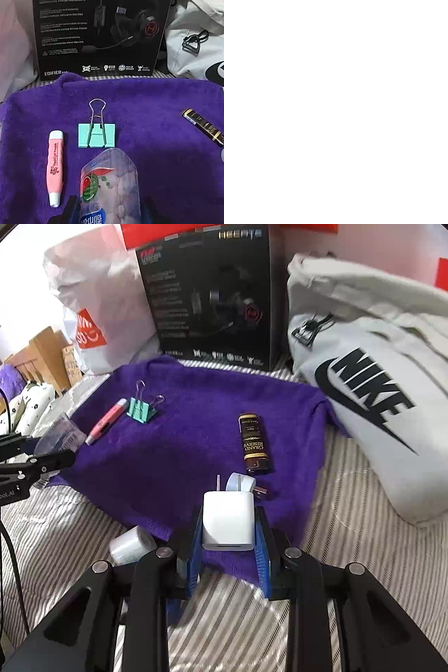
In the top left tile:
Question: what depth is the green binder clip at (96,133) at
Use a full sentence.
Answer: The camera sees the green binder clip at (96,133) at a depth of 20.6 cm.

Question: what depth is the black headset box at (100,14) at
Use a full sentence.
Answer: The camera sees the black headset box at (100,14) at a depth of 25.6 cm.

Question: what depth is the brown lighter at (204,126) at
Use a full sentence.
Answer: The camera sees the brown lighter at (204,126) at a depth of 24.5 cm.

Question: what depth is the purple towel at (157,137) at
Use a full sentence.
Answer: The camera sees the purple towel at (157,137) at a depth of 23.1 cm.

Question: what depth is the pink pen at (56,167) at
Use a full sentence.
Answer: The camera sees the pink pen at (56,167) at a depth of 17.1 cm.

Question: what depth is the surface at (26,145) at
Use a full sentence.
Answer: The camera sees the surface at (26,145) at a depth of 19.3 cm.

